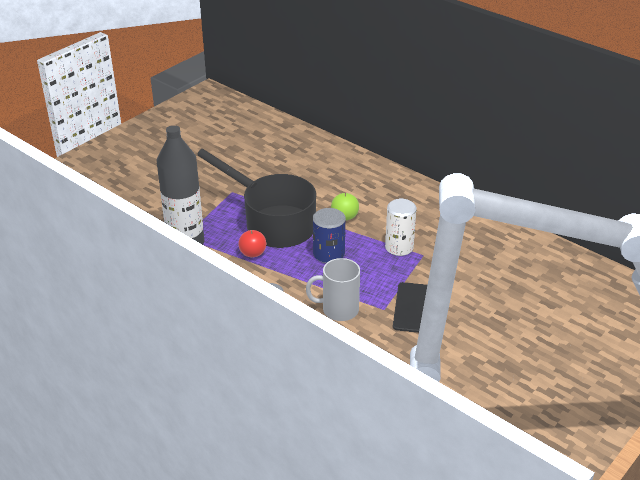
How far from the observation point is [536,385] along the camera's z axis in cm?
189.2

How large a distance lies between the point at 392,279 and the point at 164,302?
32.20 inches

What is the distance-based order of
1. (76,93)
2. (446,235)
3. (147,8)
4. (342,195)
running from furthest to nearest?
(147,8) > (76,93) > (342,195) > (446,235)

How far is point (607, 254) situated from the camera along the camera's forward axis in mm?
2197

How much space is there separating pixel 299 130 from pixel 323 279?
2.438ft

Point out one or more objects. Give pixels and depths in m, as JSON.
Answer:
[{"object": "bottle", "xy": [180, 186], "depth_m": 2.101}, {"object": "pot", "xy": [274, 201], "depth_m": 2.347}]

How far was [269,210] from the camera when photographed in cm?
234.0

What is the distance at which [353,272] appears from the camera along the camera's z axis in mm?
2037

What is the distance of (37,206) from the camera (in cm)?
155.9

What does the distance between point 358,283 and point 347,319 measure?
0.294 feet

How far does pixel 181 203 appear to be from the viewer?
2129 mm

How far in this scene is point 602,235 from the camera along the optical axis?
1560mm

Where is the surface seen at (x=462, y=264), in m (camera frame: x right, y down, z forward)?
(0.327, 0.056, 2.185)

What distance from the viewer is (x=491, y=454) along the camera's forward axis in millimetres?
1081

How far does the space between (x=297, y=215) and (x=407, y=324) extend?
1.225 feet

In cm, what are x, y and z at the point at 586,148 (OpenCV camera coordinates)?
(58.6, -20.1, 209.4)

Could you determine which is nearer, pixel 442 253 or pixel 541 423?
pixel 442 253

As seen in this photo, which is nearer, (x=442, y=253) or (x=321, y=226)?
(x=442, y=253)
